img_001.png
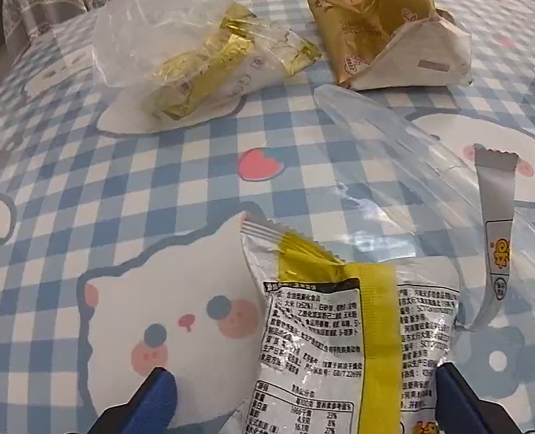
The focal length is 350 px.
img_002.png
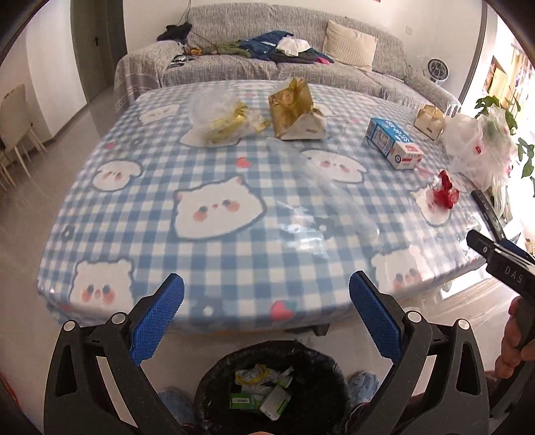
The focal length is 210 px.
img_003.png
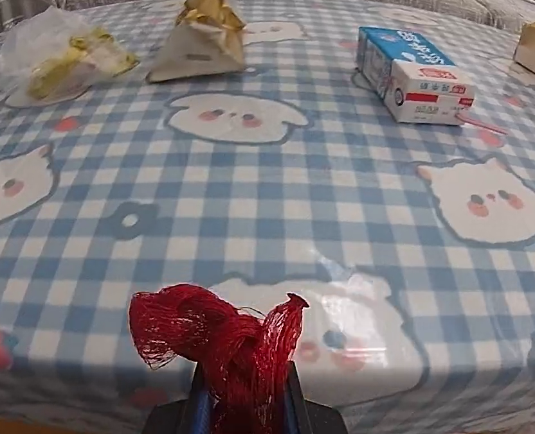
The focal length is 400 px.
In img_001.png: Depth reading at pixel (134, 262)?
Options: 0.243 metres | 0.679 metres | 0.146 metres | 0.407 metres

0.146 metres

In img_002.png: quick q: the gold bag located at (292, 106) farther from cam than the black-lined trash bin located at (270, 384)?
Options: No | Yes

No

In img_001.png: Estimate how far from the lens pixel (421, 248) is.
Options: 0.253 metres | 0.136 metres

0.136 metres

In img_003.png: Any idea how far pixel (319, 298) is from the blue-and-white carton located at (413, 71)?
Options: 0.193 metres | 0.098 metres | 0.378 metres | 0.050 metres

0.193 metres

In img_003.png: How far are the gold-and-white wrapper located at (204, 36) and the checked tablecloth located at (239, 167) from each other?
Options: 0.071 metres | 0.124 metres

0.124 metres

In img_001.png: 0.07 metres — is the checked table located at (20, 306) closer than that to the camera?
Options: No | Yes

No

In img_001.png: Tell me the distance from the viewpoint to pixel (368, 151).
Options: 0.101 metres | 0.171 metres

0.171 metres

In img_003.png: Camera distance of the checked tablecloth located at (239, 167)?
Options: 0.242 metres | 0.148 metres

0.242 metres

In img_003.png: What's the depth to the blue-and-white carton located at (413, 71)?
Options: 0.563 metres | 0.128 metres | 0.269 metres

0.269 metres

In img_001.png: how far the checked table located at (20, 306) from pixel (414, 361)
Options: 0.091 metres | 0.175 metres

0.175 metres

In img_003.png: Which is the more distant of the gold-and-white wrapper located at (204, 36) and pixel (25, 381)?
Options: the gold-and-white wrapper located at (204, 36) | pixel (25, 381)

the gold-and-white wrapper located at (204, 36)

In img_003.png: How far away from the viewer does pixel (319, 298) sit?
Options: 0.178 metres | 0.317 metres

0.178 metres

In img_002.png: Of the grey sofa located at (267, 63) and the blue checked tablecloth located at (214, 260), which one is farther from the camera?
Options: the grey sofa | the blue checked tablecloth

the grey sofa

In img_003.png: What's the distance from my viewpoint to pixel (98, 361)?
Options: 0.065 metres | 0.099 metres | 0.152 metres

0.152 metres

